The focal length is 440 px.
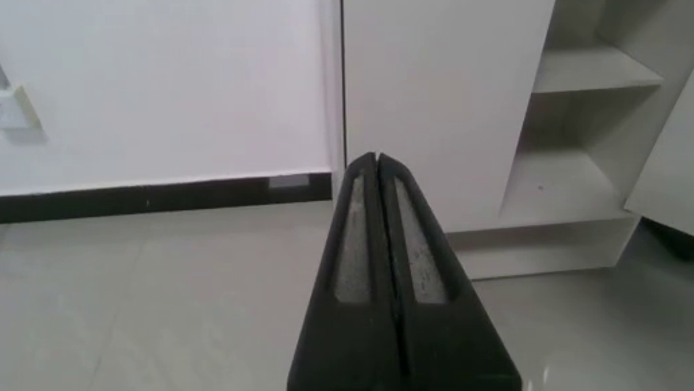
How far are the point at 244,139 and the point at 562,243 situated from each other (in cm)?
59.6

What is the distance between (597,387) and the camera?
62.0cm

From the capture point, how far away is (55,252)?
0.772 metres

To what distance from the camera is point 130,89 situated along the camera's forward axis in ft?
2.300

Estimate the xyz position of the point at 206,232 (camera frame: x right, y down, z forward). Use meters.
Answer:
(-0.260, 0.068, 0.804)

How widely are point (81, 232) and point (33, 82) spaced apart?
0.278 meters

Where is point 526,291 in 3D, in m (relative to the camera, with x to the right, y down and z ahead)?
(0.299, 0.161, 0.741)

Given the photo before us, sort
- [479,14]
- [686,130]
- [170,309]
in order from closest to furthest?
[479,14] < [686,130] < [170,309]

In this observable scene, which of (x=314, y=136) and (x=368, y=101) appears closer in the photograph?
(x=368, y=101)

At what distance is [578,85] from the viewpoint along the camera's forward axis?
59.6 cm

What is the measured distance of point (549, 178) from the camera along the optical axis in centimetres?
73.7

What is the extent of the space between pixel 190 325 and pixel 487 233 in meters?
0.506

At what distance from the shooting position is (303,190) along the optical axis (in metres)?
0.847

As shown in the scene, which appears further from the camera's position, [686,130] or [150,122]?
[150,122]

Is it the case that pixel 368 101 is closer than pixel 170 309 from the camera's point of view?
Yes

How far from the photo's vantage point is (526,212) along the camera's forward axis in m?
0.688

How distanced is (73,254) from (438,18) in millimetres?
725

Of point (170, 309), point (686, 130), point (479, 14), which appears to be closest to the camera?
point (479, 14)

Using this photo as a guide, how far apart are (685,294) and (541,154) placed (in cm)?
33.1

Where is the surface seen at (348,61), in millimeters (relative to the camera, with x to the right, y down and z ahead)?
(0, -143, 464)

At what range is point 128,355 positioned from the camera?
646mm

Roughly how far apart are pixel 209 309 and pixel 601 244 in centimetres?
68.0

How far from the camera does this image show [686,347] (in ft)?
2.198
